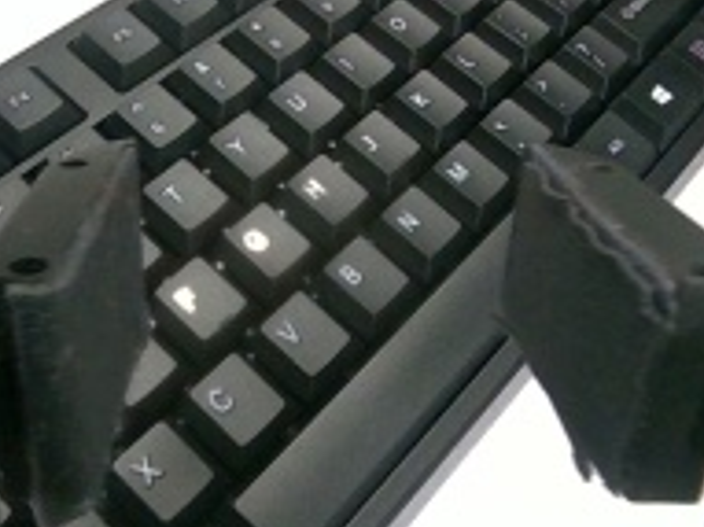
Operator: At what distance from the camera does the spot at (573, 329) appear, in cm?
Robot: about 9.8 cm
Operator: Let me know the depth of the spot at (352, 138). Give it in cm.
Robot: about 18.0 cm
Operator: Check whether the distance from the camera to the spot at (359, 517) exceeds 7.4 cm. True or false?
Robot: true
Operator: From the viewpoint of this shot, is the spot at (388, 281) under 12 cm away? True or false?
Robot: false
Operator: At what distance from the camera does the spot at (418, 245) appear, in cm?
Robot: about 17.1 cm
